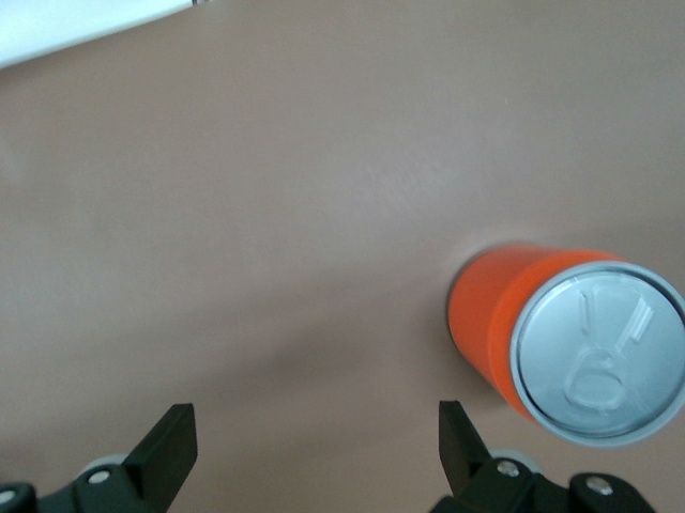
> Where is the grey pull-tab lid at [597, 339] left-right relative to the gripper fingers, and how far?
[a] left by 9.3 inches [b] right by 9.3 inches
b
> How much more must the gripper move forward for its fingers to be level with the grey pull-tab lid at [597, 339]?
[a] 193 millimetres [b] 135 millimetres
a
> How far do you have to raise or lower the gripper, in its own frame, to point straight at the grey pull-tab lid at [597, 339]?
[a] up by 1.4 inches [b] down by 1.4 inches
b
